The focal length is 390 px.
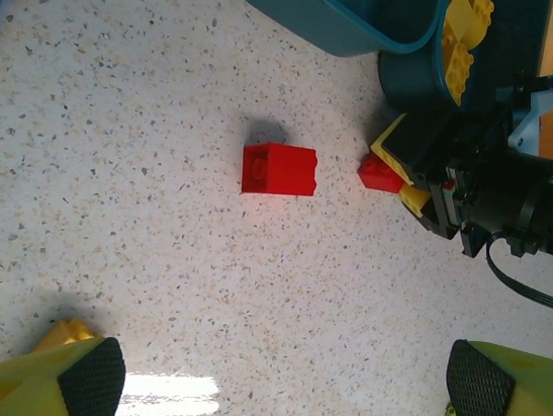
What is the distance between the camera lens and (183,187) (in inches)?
9.64

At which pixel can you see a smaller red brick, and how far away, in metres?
[376, 173], 0.325 metres

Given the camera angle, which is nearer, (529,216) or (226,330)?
(529,216)

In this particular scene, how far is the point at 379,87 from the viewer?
34.5 centimetres

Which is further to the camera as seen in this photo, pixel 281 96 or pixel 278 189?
pixel 281 96

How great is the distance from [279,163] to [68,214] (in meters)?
0.123

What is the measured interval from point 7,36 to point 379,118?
0.271 meters

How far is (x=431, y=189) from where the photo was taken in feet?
0.881

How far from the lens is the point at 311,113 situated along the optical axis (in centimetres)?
30.2

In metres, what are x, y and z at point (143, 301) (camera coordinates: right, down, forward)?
(-0.080, 0.055, 0.233)

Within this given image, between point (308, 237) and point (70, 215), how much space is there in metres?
0.168

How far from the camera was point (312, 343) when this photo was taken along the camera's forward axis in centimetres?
31.6

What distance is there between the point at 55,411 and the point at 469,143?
256 millimetres

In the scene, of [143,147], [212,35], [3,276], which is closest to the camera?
[3,276]

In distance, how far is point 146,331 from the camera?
0.235m

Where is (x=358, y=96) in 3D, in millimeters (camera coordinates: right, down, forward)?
(69, -93, 331)

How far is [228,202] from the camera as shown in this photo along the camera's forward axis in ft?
0.866

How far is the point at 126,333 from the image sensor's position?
0.751 ft
